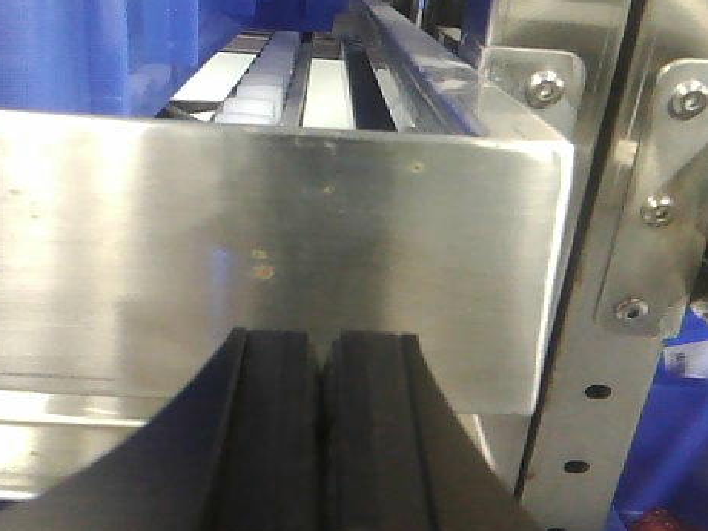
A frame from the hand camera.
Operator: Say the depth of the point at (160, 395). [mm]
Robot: It's roughly 187 mm from the lens.
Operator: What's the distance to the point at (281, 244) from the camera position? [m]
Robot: The point at (281, 244) sits about 0.174 m away.
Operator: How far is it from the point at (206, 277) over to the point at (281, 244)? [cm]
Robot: ~2.1 cm
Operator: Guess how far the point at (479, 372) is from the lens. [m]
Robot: It's 0.192 m away.
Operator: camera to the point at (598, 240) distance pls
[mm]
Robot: That's 315 mm.
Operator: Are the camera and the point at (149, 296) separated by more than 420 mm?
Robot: no
